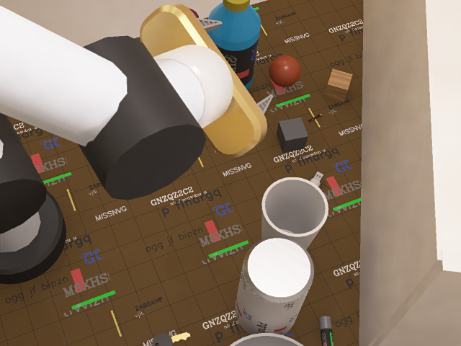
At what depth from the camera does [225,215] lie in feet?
2.659

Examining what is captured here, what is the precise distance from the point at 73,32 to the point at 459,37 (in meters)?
1.692

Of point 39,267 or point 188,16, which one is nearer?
point 188,16

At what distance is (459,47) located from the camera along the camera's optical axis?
0.613m

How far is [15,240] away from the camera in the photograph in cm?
71.8

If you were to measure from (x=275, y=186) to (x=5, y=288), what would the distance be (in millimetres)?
306

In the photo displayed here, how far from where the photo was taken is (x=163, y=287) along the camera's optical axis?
0.763 meters

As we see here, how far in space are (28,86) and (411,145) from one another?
338mm

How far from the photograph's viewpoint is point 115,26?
85.07 inches

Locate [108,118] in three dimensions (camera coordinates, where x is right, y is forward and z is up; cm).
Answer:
(-8.4, 49.0, 3.8)

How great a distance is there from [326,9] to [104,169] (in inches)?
22.67

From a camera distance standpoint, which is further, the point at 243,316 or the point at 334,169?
the point at 334,169

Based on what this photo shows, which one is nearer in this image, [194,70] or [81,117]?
[81,117]

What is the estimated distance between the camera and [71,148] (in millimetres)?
842

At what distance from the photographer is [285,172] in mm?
843

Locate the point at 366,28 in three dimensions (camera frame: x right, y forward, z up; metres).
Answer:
(0.179, 0.938, 0.191)

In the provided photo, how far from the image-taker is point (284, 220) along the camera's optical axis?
786 millimetres
